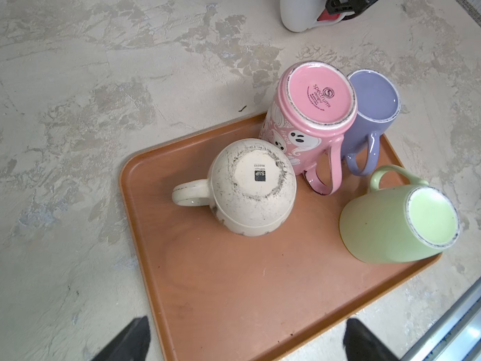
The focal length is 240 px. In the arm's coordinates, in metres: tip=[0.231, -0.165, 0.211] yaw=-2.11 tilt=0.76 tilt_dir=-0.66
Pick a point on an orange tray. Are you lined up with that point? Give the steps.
Orange tray: pixel (252, 281)
Going straight down, the gripper lands at: (226, 270)
Offset right in the picture ≈ 0.031 m
Offset up in the picture ≈ -0.013 m
Picture right, in the arm's axes = (cos(yaw), sin(yaw)) = (cos(-2.11), sin(-2.11)) = (-0.513, -0.858)
Picture up, in the arm's axes = (-sin(yaw), cos(yaw)) = (0.858, -0.513)
Move = offset right · picture right + offset up · picture up = 0.031 · (-0.513, -0.858) + (-0.013) · (0.858, -0.513) = (-0.027, -0.020) m
Target = tip + move = (0.231, -0.165) + (-0.027, -0.020) = (0.204, -0.185) m
Distance to move = √((-0.027)² + (-0.020)²) = 0.034 m
Lined up (within 0.02 m)? 0.034 ≥ 0.02, so no
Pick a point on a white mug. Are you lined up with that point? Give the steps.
White mug: pixel (302, 0)
Going straight down, the gripper lands at: (226, 270)
Offset right in the picture ≈ 0.106 m
Offset up in the picture ≈ 0.350 m
Picture right, in the arm's axes = (cos(yaw), sin(yaw)) = (cos(-2.11), sin(-2.11)) = (-0.513, -0.858)
Picture up, in the arm's axes = (-sin(yaw), cos(yaw)) = (0.858, -0.513)
Move = offset right · picture right + offset up · picture up = 0.106 · (-0.513, -0.858) + 0.350 · (0.858, -0.513) = (0.246, -0.270) m
Target = tip + move = (0.231, -0.165) + (0.246, -0.270) = (0.477, -0.435) m
Distance to move = √(0.246² + (-0.270)²) = 0.365 m
Lined up (within 0.02 m)? 0.365 ≥ 0.02, so no
